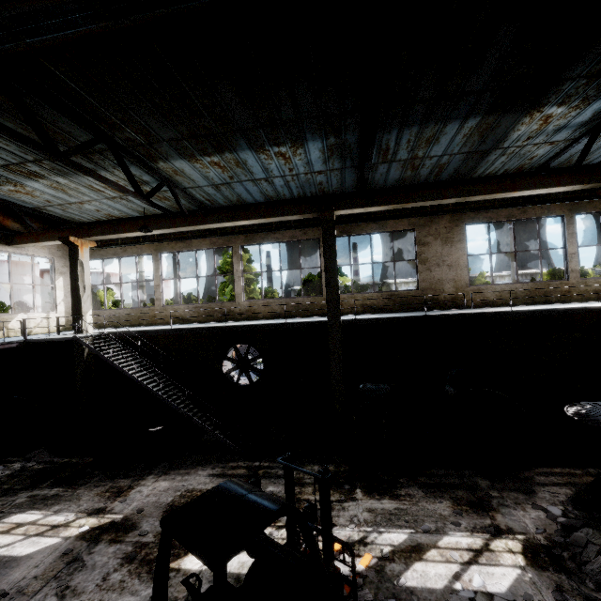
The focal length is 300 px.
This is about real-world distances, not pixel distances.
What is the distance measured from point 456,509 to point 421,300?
310 inches

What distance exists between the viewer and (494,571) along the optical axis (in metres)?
5.07

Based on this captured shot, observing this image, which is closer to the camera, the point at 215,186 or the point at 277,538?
the point at 277,538

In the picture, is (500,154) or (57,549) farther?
(500,154)

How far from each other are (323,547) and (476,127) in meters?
11.0

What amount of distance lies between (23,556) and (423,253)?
14.6m

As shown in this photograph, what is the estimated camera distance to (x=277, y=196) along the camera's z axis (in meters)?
13.3

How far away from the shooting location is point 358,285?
2795 cm

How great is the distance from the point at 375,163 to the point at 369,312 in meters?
5.90

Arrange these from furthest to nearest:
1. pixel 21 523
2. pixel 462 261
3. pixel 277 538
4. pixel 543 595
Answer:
pixel 462 261, pixel 21 523, pixel 277 538, pixel 543 595

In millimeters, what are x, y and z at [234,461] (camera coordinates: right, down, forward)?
(-2033, 4945, 9227)

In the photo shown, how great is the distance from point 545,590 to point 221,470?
735 cm

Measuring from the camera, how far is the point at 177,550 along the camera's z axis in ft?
19.4

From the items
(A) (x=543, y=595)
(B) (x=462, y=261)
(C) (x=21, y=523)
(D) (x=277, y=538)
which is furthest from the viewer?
(B) (x=462, y=261)

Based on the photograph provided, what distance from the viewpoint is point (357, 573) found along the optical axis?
16.8 ft

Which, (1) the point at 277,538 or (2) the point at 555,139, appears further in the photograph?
(2) the point at 555,139

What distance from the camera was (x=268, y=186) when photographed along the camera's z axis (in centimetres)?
1219

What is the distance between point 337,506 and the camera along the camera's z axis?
6910mm

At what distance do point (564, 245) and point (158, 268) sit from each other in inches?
697

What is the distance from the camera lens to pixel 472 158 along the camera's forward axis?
10797mm

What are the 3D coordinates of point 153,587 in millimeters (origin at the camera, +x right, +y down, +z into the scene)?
(-1653, 3228, 3381)

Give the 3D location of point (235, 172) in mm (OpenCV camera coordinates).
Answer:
(-2350, -4616, 10820)

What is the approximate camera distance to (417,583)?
16.2 feet
